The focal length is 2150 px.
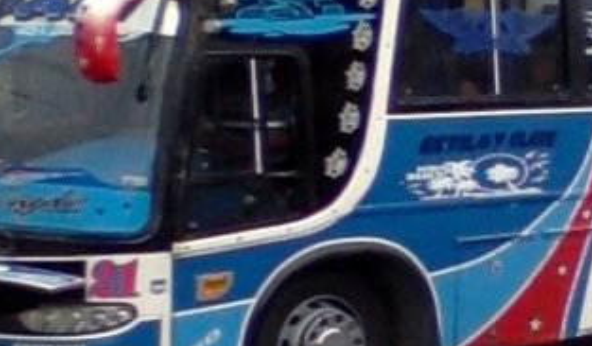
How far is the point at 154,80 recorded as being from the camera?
383 inches

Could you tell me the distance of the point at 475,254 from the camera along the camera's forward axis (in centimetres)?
1119

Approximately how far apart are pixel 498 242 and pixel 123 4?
2.96 meters

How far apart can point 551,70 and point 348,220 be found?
1762mm

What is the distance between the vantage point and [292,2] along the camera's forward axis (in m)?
10.2

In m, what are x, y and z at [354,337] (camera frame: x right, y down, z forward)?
(0.29, 0.82, 10.71)

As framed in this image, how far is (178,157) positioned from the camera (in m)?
9.67

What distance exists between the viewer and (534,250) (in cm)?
1148

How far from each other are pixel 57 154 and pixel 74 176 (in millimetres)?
162

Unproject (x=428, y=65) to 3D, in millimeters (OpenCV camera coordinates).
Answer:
(669, -546, 10887)

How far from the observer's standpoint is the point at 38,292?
956 centimetres

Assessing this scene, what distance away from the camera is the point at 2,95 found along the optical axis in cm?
1005

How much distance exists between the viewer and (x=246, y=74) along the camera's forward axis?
10073 mm

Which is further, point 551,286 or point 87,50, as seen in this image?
point 551,286

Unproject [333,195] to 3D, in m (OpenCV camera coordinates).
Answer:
(0.18, 0.11, 10.40)

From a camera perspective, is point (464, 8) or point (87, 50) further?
point (464, 8)

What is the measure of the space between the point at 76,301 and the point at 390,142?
1.95 m

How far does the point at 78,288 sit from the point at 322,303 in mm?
1502

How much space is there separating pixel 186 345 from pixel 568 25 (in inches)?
124

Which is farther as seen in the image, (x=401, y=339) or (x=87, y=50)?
(x=401, y=339)

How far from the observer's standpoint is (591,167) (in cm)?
1176
